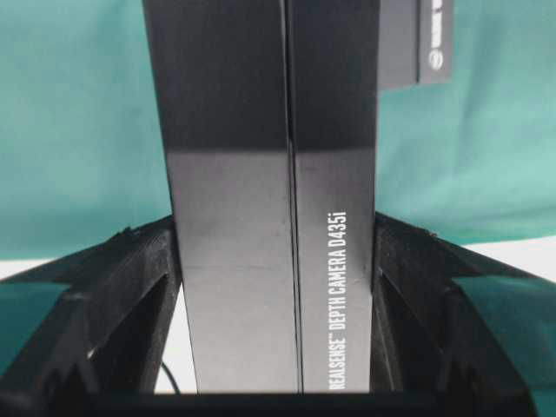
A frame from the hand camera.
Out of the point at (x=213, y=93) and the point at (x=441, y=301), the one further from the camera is the point at (x=213, y=93).
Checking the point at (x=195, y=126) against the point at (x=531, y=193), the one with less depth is the point at (x=195, y=126).
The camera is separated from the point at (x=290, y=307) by 16.5 cm.
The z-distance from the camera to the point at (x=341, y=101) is 14.1 cm.
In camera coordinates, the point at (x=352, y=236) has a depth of 15.6 cm.
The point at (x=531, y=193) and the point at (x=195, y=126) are 43.3 cm apart.
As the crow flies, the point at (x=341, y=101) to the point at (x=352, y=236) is 3.9 cm.
